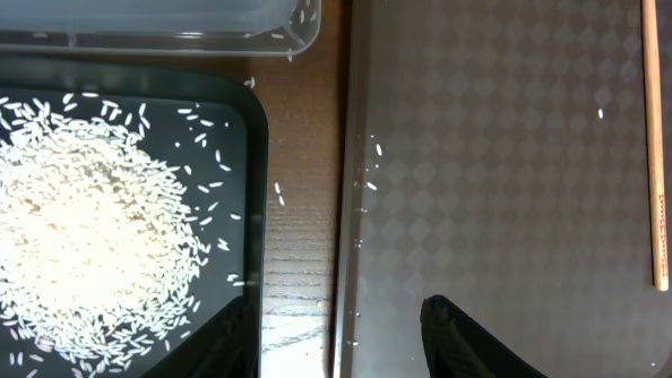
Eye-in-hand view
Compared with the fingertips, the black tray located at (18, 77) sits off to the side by 6 inches to the left.
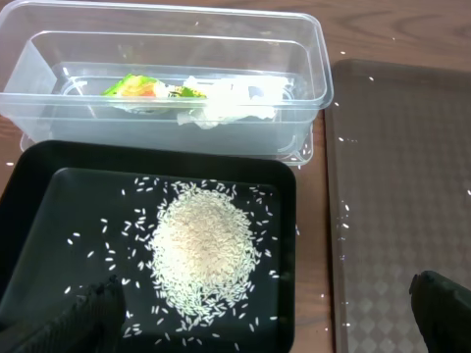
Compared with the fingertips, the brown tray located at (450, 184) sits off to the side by 9 inches to the right.
